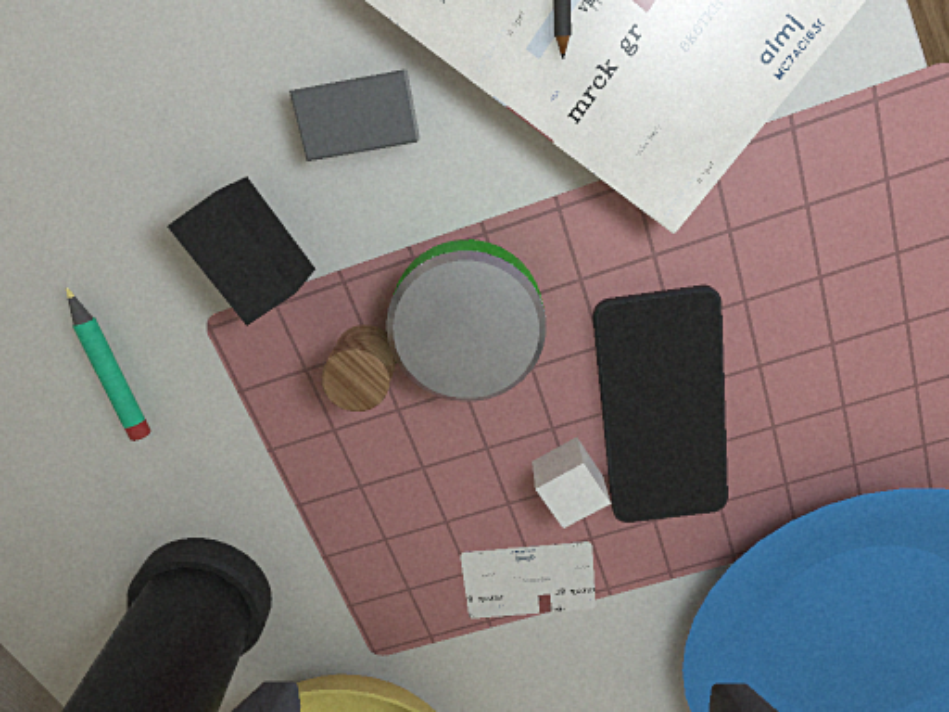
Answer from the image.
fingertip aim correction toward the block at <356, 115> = left: 7.0cm, up: 6.9cm
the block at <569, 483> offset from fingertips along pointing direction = 27.8cm
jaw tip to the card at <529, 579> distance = 38.3cm
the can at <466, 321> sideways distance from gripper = left: 1.6cm
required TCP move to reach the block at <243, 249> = left: 12.4cm, up: 0.9cm, forward: 26.0cm
